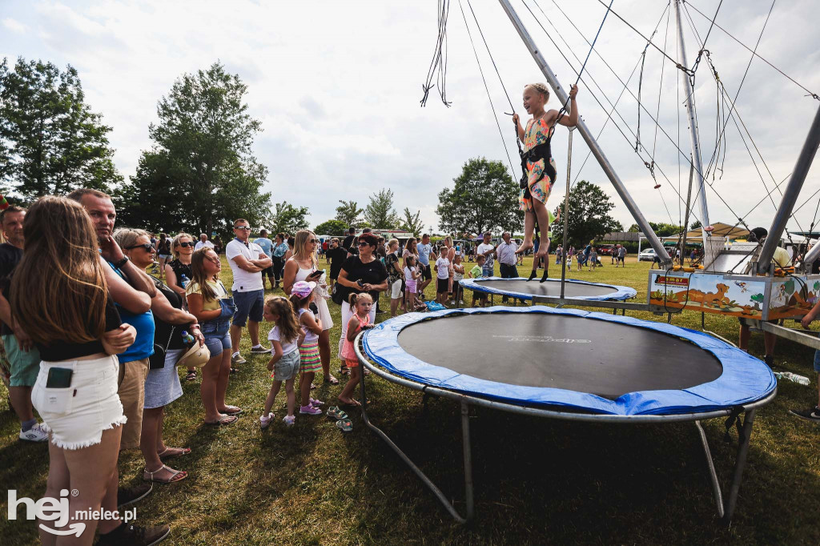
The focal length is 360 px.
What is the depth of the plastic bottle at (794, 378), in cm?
330.9
